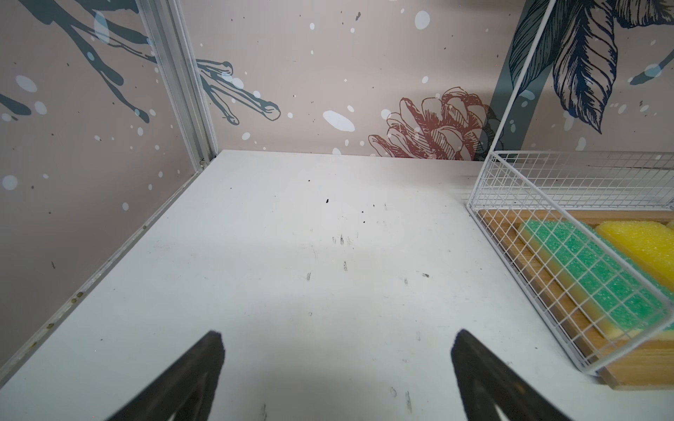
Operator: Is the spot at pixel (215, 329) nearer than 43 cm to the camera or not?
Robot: Yes
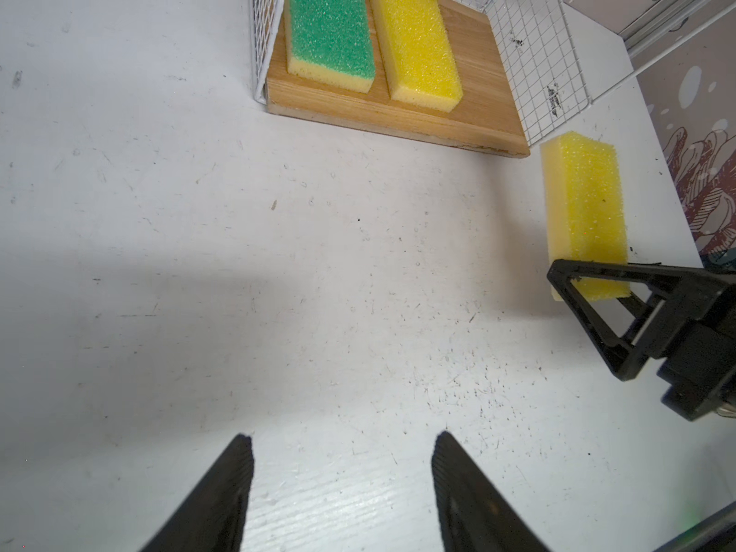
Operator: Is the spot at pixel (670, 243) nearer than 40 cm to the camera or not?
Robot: No
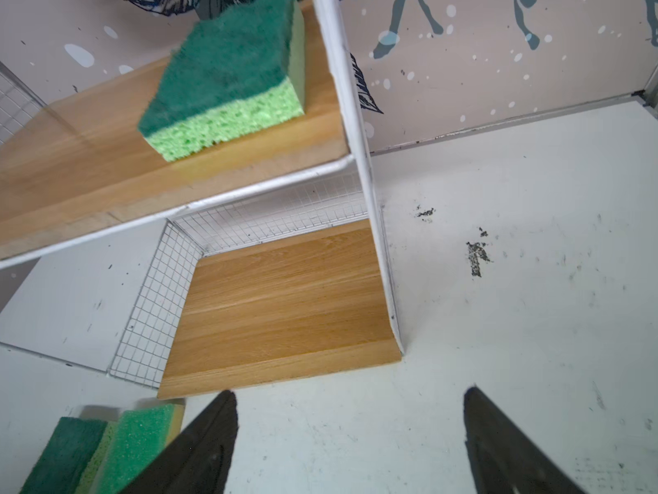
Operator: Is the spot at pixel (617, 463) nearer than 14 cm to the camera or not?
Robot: No
